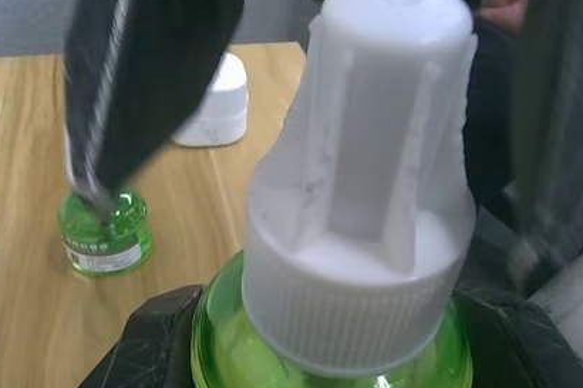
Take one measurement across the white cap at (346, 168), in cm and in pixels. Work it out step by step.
Physical span ≈ 2.3 cm
Edges: (274, 144), (474, 211)
Span in pixels = √((474 - 274)² + (211 - 144)²) = 211 px
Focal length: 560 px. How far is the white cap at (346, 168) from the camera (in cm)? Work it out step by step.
Distance = focal length · physical span / span in pixels = 560 · 2.3 / 211 = 6.1 cm
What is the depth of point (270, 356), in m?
0.068
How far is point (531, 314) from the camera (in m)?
0.074
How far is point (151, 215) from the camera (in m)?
0.310
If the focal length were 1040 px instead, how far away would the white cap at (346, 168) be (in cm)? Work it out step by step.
Distance = focal length · physical span / span in pixels = 1040 · 2.3 / 211 = 11.3 cm
